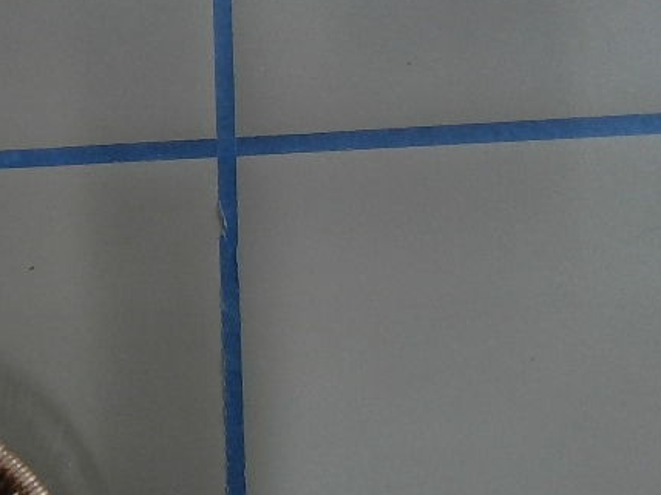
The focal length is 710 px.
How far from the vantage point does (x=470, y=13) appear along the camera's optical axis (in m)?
0.362

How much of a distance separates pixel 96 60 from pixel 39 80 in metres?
0.034

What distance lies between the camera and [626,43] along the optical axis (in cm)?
35.8

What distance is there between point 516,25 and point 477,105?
0.145 feet

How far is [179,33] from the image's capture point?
1.215 feet

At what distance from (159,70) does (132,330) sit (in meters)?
0.140

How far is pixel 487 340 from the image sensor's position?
364 millimetres

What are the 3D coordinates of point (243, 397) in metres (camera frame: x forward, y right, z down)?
(0.371, -0.045, 0.077)

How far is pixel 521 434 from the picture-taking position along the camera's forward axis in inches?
14.31

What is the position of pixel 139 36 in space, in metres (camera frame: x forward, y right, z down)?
(0.372, -0.102, -0.114)

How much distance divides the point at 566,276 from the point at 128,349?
0.225 m

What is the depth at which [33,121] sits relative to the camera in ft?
1.232

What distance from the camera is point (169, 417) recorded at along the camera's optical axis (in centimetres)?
37.3

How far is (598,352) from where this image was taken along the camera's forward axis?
0.361 m

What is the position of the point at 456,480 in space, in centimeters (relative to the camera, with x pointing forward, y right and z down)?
(36.6, 6.2, 11.5)

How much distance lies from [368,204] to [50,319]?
181mm

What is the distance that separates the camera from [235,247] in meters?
0.370

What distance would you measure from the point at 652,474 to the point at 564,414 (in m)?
0.048
